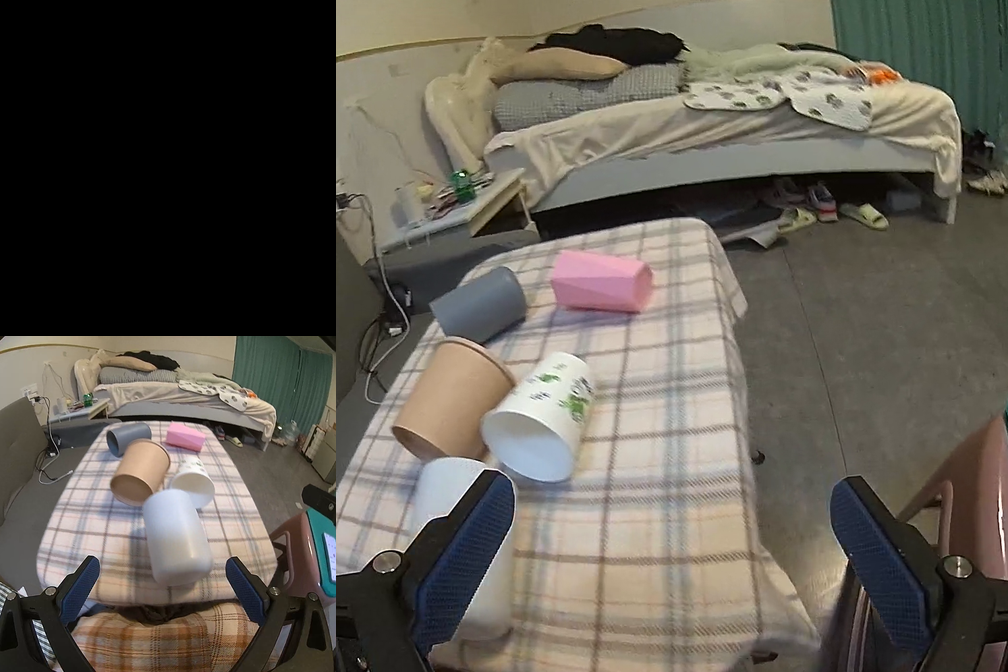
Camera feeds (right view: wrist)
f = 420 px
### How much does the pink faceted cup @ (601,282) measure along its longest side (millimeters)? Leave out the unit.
109

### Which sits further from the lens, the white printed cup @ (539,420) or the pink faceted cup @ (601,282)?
pink faceted cup

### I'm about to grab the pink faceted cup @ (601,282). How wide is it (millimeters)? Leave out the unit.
60

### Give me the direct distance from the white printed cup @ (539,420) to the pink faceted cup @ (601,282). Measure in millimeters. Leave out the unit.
198

